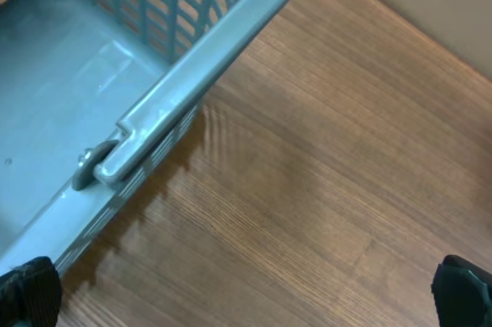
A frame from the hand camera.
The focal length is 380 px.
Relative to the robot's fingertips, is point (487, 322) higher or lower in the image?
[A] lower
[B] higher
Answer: A
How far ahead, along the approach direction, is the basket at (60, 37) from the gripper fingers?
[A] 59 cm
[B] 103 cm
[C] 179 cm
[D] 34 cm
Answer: D
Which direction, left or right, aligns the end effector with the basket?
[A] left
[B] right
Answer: A
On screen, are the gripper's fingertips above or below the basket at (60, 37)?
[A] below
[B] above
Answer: A
